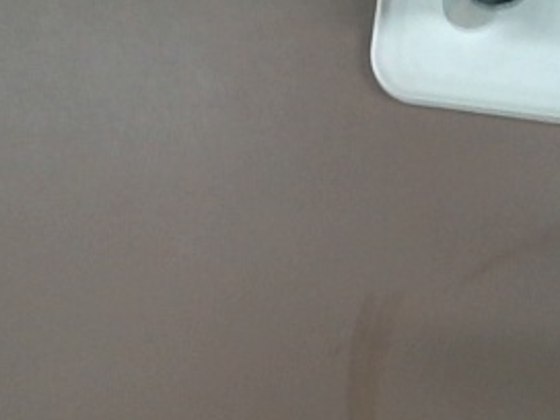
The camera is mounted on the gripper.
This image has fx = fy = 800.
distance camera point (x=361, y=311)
601 mm

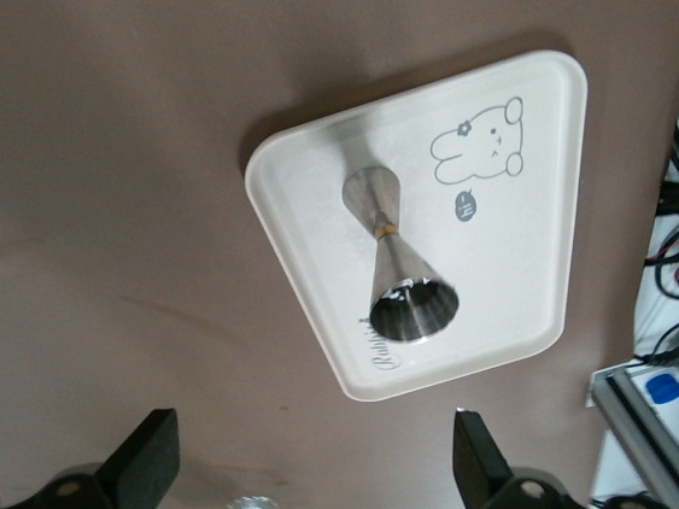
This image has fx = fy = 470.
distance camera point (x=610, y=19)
272 mm

